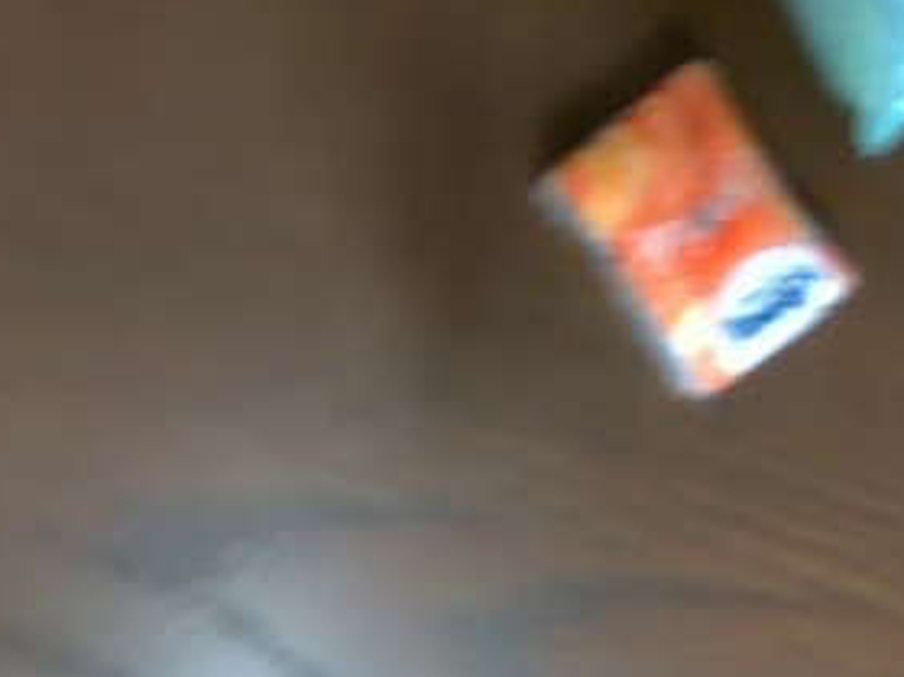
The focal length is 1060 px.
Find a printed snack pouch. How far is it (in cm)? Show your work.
Pixel: (669, 195)
Edge pixels: (618, 122), (780, 344)
Size in the image = sqrt((780 - 618)**2 + (344 - 122)**2) = 275 px
True size ~ 7.2 cm
Distance from the camera = focal length * true size / size in the image = 1060 * 7.2 / 275 = 27.8 cm
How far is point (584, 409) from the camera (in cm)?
30.4
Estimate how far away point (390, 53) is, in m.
0.290
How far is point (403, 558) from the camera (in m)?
0.304
